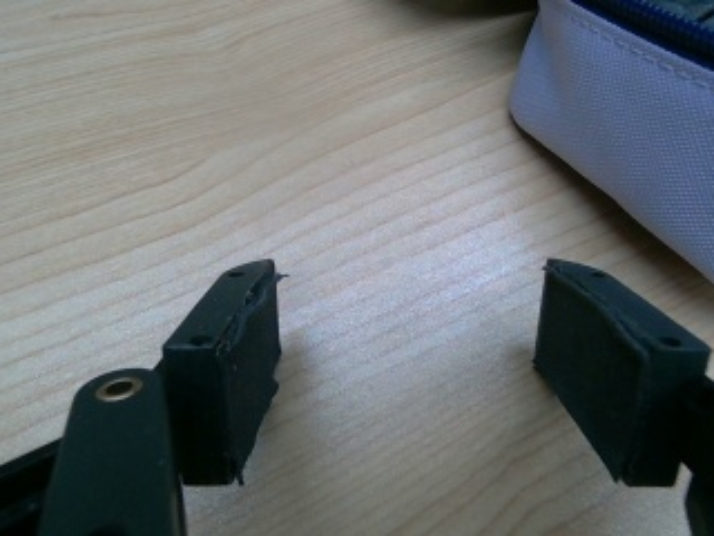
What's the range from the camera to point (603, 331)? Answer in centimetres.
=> approx. 7.2 centimetres
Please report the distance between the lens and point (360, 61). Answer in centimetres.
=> approx. 16.2 centimetres
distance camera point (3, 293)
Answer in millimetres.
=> approx. 120 millimetres
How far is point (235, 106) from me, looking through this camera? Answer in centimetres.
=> approx. 15.3 centimetres
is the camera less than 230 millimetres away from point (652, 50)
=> yes
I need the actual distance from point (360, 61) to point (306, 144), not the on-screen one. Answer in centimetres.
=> approx. 4.1 centimetres
